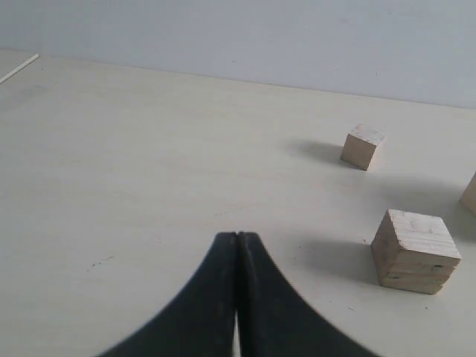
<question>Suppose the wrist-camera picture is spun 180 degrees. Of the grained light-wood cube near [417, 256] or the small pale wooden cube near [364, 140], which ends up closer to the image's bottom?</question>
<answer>The small pale wooden cube</answer>
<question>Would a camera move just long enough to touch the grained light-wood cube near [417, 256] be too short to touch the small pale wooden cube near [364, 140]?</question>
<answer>Yes</answer>
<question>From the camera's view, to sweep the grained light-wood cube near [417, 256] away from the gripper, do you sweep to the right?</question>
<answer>Yes</answer>
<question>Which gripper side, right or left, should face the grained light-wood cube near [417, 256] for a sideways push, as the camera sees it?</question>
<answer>Right</answer>
